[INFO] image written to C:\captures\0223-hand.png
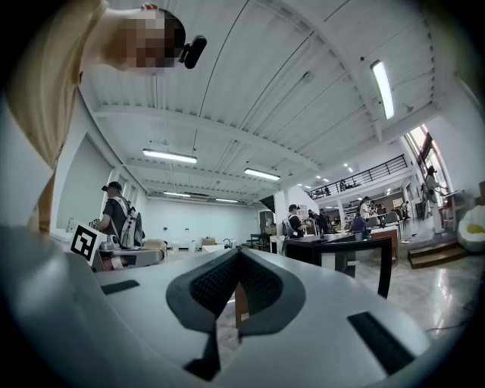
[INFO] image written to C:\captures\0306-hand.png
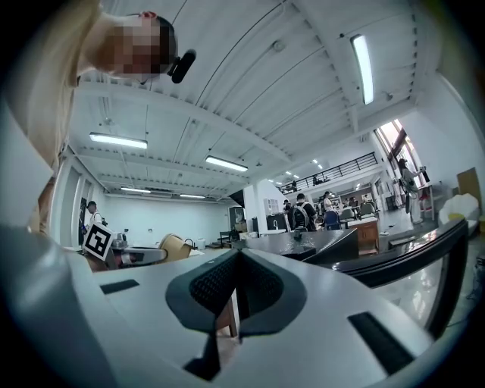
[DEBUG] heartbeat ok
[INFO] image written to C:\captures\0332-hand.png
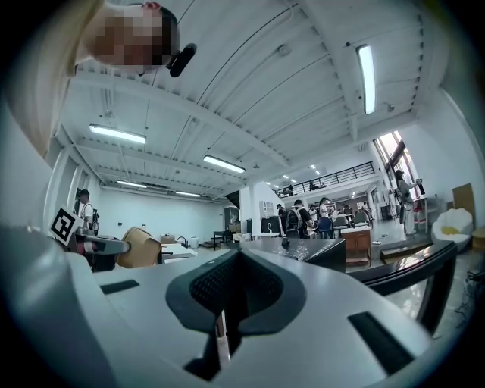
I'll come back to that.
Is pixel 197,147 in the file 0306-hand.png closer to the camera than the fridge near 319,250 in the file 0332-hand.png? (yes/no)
no

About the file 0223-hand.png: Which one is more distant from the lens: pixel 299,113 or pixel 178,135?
pixel 178,135

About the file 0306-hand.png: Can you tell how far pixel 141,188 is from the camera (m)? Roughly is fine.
4.0 meters

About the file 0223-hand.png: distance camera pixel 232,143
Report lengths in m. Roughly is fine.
2.5 meters

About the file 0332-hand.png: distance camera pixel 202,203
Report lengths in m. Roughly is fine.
5.5 meters

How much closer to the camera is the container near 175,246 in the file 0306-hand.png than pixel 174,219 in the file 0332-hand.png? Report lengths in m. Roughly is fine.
4.6 meters

